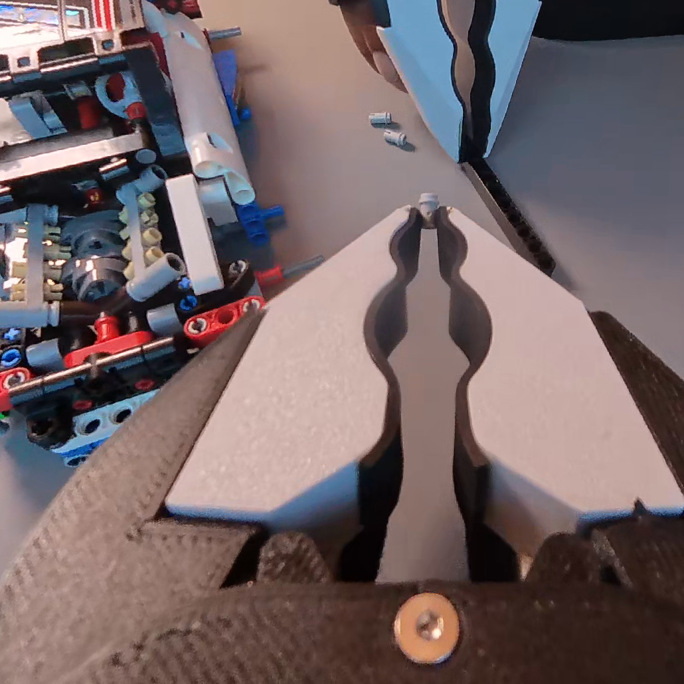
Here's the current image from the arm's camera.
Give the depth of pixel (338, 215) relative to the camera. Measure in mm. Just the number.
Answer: 217
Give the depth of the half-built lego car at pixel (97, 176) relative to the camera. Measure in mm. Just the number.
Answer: 176
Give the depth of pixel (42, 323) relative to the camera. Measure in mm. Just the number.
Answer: 169
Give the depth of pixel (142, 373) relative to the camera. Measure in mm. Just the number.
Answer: 161
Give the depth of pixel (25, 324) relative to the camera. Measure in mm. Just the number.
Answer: 167
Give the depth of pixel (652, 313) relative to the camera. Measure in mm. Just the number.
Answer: 180
